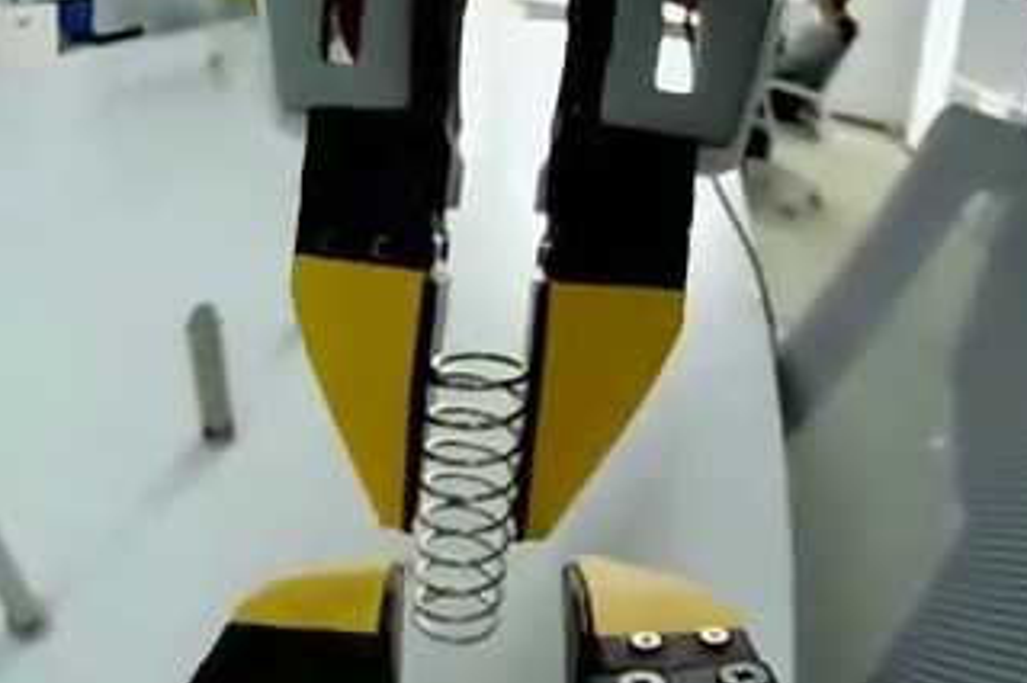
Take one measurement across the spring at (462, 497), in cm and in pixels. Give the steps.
Real size: about 1.6 cm
Edge pixels: (418, 494), (514, 502)
Apparent size = sqrt((514 - 418)^2 + (502 - 494)^2) = 96 px
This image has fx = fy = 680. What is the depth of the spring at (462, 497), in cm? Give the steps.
Depth = focal length * real size / apparent size = 680 * 1.6 / 96 = 11.3 cm
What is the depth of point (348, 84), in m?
0.097
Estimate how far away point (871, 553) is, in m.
0.215
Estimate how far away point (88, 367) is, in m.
0.277
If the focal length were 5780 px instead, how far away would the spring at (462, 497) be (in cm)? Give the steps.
Depth = focal length * real size / apparent size = 5780 * 1.6 / 96 = 96.3 cm
